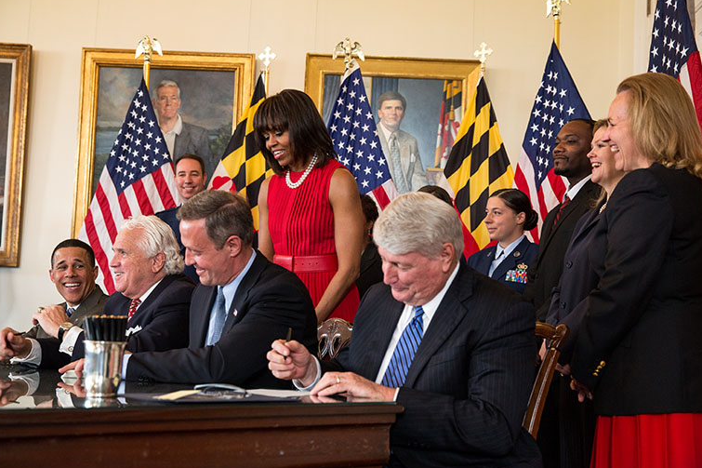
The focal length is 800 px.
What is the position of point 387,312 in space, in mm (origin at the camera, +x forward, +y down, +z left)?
(2370, 231, -107)

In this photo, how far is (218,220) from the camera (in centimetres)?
284

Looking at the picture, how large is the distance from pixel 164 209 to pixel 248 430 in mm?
5307

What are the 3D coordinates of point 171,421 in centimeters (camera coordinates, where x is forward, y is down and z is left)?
(154, 36, 35)

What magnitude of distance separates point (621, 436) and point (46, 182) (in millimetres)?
5902

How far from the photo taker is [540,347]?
2682 millimetres

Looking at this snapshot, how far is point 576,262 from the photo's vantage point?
310 cm

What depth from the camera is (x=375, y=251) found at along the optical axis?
5313mm

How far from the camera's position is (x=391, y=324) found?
233 cm

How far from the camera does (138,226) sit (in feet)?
11.0

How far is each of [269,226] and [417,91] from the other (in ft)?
11.8

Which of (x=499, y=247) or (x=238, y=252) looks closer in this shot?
(x=238, y=252)

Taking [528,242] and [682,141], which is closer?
[682,141]

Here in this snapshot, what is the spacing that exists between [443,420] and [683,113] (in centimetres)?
160

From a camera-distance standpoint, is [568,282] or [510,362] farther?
[568,282]

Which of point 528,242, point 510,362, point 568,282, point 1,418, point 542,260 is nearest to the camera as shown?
point 1,418

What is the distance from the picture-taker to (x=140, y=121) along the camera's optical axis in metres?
6.87

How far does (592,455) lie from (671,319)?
56 cm

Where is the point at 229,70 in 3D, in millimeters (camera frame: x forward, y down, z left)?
(7219, -1472, 1096)

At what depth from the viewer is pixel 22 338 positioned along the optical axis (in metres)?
2.97

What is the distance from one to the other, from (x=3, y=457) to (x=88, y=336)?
0.44 meters

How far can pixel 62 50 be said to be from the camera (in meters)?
7.28

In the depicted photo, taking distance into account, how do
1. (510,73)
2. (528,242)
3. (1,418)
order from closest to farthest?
(1,418)
(528,242)
(510,73)
